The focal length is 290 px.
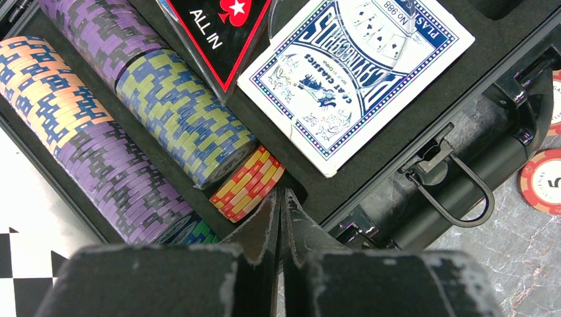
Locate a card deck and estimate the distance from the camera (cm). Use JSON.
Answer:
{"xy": [358, 73], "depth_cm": 12.9}

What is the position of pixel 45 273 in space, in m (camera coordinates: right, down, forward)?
(-0.191, 0.091, 0.226)

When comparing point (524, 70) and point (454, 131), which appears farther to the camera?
point (454, 131)

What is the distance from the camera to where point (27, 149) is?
0.17 m

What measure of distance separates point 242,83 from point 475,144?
15.0cm

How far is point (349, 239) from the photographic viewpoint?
147 mm

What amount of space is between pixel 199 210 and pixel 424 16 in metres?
0.14

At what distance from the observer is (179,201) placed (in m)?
0.15

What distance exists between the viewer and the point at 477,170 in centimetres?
15.9

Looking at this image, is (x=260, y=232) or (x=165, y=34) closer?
(x=260, y=232)

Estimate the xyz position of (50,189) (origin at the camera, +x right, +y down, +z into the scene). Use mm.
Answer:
(-151, 19, 182)

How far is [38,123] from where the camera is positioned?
0.481ft

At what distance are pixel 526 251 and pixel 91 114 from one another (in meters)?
0.27

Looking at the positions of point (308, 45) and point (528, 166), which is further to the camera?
point (528, 166)

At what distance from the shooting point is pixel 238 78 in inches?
5.51

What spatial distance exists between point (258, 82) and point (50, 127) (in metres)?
0.11

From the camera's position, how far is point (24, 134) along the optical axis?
0.548ft

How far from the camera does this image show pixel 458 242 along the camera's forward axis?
7.19 inches
